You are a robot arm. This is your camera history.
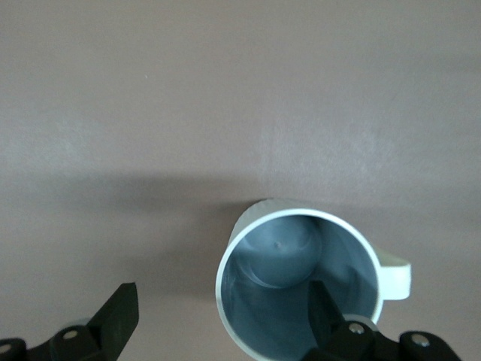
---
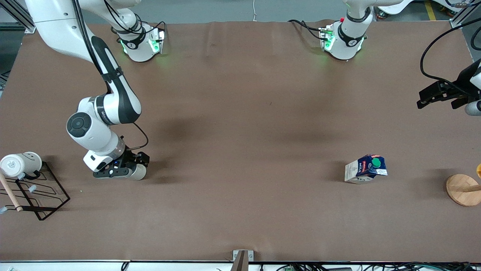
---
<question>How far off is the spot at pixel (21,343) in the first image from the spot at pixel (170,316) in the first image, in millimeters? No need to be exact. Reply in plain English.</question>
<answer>The distance of the spot at pixel (170,316) in the first image from the spot at pixel (21,343) in the first image is about 151 millimetres.</answer>
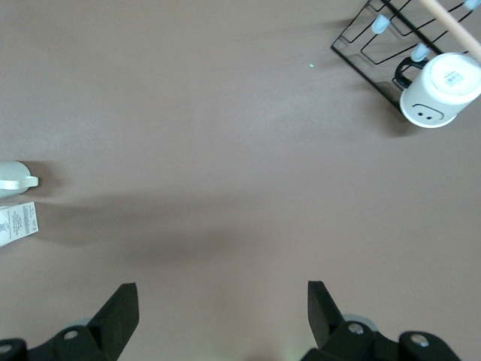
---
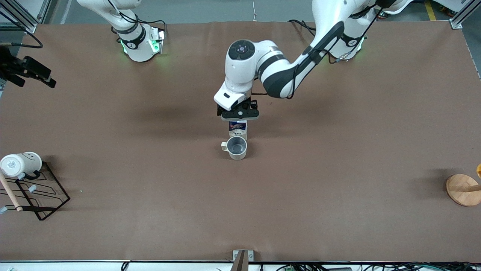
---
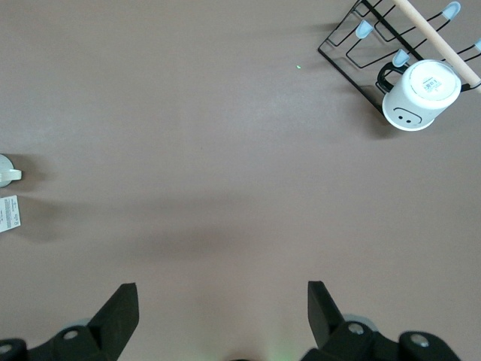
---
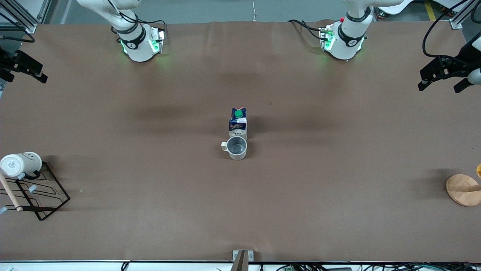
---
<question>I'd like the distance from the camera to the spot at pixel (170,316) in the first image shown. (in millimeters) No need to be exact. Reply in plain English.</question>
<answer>The picture puts the spot at pixel (170,316) in the first image shown at a depth of 239 millimetres.</answer>
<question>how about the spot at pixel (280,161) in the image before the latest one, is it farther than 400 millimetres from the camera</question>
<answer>yes</answer>
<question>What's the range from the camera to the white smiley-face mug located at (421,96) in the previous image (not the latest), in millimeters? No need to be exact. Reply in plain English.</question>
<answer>The camera sees the white smiley-face mug located at (421,96) in the previous image (not the latest) at a depth of 450 millimetres.</answer>
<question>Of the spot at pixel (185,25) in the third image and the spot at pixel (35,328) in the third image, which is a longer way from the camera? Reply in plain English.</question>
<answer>Of the spot at pixel (185,25) in the third image and the spot at pixel (35,328) in the third image, the more distant from the viewpoint is the spot at pixel (35,328) in the third image.</answer>
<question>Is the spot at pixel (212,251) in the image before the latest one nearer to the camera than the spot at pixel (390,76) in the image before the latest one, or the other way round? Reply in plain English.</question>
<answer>Between the spot at pixel (390,76) in the image before the latest one and the spot at pixel (212,251) in the image before the latest one, the one that comes first in depth is the spot at pixel (390,76) in the image before the latest one.</answer>
